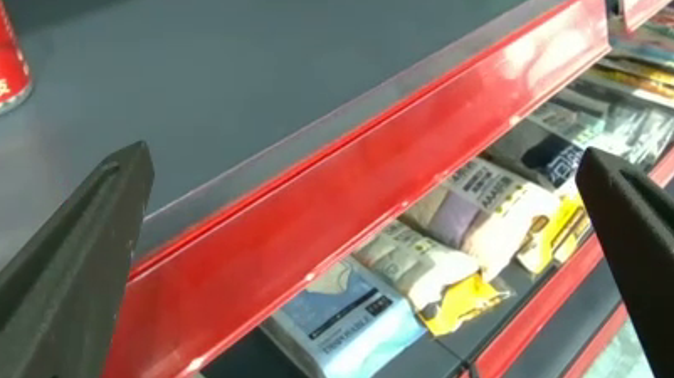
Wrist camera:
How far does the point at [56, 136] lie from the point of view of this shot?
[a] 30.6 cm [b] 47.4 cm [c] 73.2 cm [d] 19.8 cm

[d] 19.8 cm

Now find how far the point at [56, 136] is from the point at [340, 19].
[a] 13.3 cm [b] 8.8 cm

[a] 13.3 cm

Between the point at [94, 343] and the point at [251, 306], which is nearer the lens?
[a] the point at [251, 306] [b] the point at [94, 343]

[b] the point at [94, 343]

